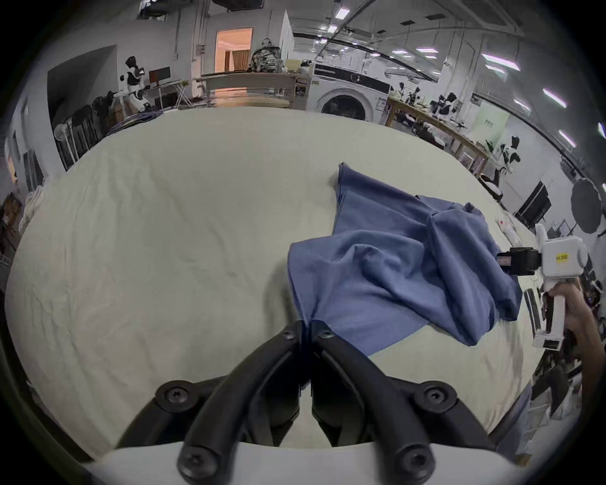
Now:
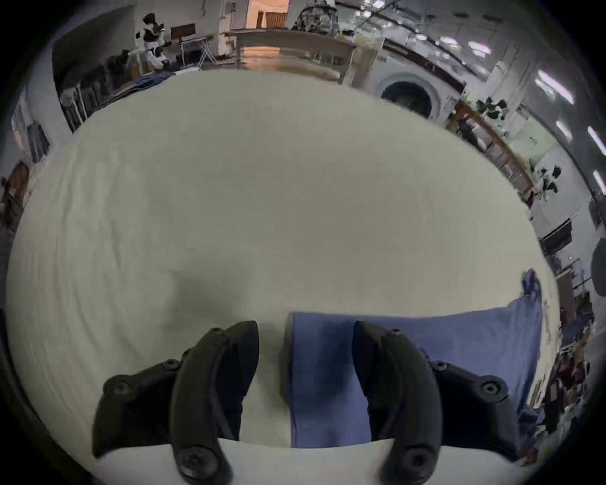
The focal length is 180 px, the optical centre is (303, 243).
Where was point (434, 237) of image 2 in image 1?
[311, 154]
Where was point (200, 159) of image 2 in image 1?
[196, 143]
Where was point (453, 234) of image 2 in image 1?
[329, 155]
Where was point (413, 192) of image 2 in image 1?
[301, 143]
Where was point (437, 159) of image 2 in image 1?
[337, 133]
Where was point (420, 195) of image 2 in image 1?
[307, 144]
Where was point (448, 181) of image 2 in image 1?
[340, 140]
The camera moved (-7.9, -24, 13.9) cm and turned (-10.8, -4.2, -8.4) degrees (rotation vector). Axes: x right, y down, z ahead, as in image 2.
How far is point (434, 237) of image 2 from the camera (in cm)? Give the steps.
In image 1: (311, 154)
Lens distortion: too large to triangulate
Depth by eye ≈ 17.4 cm
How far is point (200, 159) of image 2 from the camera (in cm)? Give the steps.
In image 1: (196, 143)
Lens distortion: too large to triangulate
Depth by eye ≈ 16.2 cm
